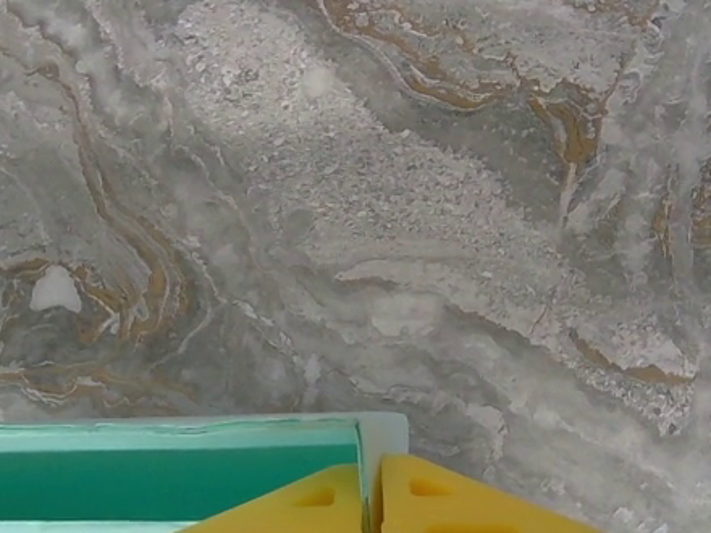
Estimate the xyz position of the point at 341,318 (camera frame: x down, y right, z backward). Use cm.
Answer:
(1.8, -0.5, -22.0)

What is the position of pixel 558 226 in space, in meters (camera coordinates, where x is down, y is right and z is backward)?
(-0.013, 0.069, -0.212)

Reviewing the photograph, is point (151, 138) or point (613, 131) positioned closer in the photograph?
point (613, 131)

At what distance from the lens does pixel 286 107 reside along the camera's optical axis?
0.772 ft

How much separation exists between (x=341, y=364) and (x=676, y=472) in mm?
111

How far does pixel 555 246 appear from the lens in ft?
0.693

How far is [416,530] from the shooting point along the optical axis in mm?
70

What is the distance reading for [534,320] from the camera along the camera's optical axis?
20.9cm

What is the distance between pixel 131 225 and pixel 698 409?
206mm

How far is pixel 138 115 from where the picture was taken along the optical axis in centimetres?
24.6

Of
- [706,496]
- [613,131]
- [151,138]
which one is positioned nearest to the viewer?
[706,496]

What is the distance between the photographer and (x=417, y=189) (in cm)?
22.2

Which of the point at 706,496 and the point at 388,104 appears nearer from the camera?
the point at 706,496

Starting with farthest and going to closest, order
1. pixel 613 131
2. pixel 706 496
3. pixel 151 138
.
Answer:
1. pixel 151 138
2. pixel 613 131
3. pixel 706 496

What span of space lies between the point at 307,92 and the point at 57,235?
0.111 m

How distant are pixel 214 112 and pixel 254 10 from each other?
4.3 cm

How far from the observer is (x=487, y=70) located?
0.224 meters

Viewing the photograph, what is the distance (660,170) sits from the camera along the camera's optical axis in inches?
8.21

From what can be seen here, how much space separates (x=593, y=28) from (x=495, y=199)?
0.071 metres

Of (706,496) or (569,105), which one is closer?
(706,496)

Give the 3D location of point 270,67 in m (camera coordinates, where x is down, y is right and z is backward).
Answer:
(-0.076, -0.032, -0.239)

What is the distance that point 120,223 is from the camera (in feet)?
0.789
